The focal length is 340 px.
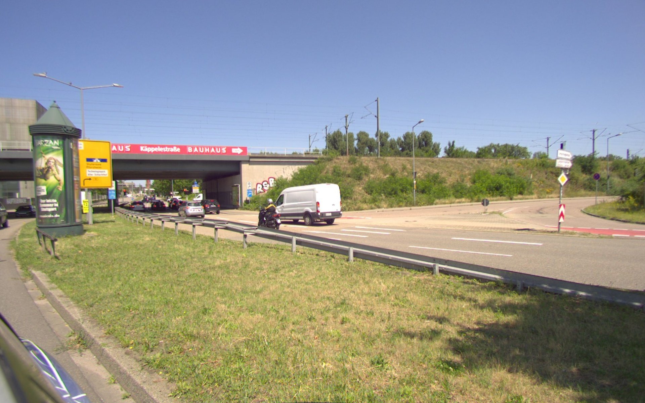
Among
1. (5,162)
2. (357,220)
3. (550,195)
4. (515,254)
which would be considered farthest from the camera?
(550,195)

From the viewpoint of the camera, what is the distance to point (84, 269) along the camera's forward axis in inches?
272

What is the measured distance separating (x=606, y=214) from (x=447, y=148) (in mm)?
44668

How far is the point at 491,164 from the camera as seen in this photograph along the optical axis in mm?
54111

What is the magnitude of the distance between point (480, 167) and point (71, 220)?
175 feet

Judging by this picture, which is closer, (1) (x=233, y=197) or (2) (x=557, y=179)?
(1) (x=233, y=197)

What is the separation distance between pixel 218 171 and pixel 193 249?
34383 millimetres

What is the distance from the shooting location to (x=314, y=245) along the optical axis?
830 centimetres

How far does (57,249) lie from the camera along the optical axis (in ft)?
33.4

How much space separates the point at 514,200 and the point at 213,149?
1478 inches

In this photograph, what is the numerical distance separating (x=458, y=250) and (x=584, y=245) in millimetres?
4280

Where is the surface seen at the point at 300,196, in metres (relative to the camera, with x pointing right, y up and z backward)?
(-1.09, 0.23, -21.25)

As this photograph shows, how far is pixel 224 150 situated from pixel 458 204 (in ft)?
92.3

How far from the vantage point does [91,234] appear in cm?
1449

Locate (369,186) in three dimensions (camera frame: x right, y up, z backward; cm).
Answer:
(596, 152, -3877)

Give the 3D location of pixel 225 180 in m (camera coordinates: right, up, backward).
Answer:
(-13.77, 2.96, -50.14)

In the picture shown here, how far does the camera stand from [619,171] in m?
58.9

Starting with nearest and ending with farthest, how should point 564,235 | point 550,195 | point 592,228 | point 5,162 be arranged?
point 564,235 < point 592,228 < point 5,162 < point 550,195

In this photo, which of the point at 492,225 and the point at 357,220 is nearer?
the point at 492,225

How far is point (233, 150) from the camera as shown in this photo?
1638 inches

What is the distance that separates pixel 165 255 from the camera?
29.1ft

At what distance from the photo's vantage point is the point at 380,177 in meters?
42.1
